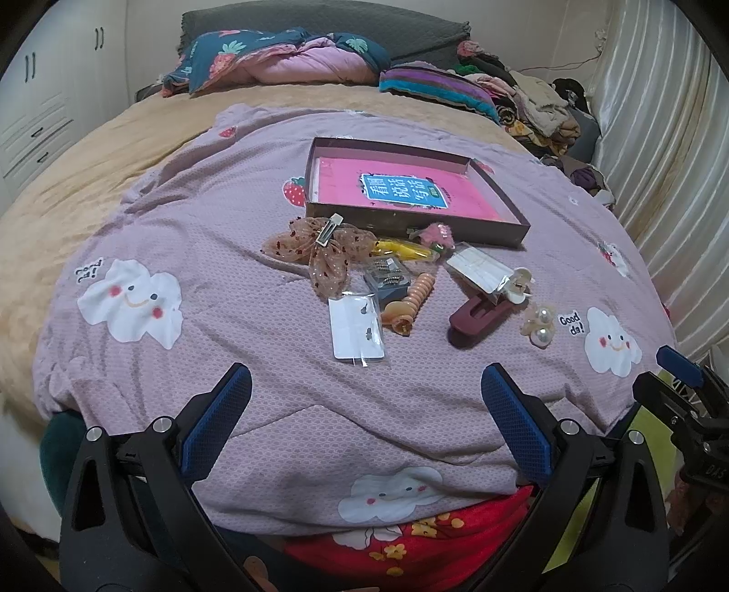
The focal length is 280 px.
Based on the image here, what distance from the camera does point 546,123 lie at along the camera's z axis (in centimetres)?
130.4

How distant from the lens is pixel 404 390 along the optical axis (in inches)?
8.13

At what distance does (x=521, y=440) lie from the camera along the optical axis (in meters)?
0.071

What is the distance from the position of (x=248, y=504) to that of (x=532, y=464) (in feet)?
0.623

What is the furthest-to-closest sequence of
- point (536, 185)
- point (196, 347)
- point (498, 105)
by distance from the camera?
1. point (498, 105)
2. point (536, 185)
3. point (196, 347)

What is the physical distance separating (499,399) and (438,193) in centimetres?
38.4

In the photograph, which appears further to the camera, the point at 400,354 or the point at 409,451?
the point at 400,354

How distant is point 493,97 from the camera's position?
4.266 ft

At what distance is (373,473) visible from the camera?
17.9 centimetres

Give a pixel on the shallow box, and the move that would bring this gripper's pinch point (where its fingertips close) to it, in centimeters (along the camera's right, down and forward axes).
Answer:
[501, 214], offset (22.3, -15.7, 27.4)

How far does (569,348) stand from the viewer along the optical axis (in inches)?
10.14

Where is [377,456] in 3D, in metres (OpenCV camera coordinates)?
(0.010, 0.122, 0.180)

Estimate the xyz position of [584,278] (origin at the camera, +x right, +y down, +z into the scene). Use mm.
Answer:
(352, -18, 347)

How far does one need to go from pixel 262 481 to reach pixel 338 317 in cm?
14.7

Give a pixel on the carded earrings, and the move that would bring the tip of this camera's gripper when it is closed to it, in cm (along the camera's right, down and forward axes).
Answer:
[358,330], offset (-0.5, -0.2, 10.0)

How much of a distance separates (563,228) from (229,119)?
0.774 meters

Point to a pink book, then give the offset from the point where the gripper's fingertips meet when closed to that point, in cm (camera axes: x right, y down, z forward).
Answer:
[401,189], offset (5.7, -18.7, 27.3)

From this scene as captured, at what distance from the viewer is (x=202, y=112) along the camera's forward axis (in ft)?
2.222

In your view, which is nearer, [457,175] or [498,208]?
[498,208]

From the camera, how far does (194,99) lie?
85.4cm
